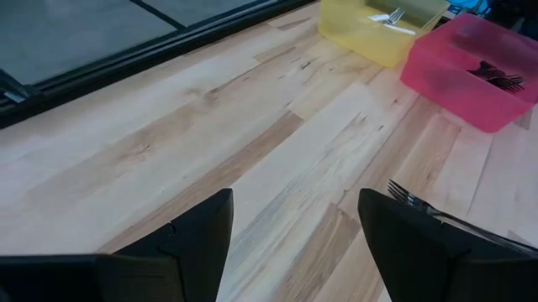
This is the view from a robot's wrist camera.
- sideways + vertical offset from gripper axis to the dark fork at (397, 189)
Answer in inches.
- 5.4 in to the right, 3.6 in down
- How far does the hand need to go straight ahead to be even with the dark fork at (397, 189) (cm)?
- 18.9 cm
